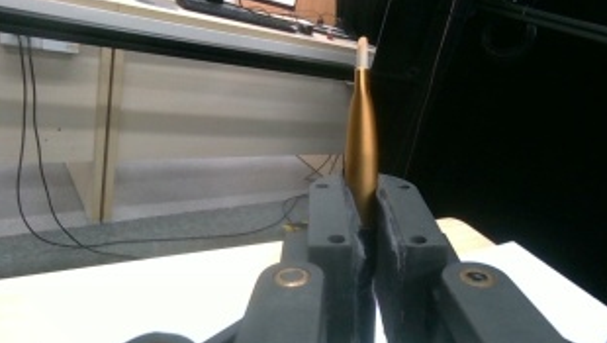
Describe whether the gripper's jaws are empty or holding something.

The gripper's jaws are holding something.

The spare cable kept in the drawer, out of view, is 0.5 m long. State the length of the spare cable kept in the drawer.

0.5 m

depth from camera for point (x=122, y=93)
Measure in feet. No need to be exact.

4ft.

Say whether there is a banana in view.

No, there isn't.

Estimate how far point (x=165, y=59) lies from the thin pen-like stick at (x=359, y=146) in the physical scene. Measure in feet. No need to be exact.

approx 5ft

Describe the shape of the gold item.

Long and slender, tapering towards the tip.

What's the distance from my viewpoint to point (x=167, y=247) (feet)? No need to be exact.

5ft.

Is point (x=165, y=59) located more distant from the camera compared to the thin pen-like stick at (x=359, y=146)? Yes or no?

yes

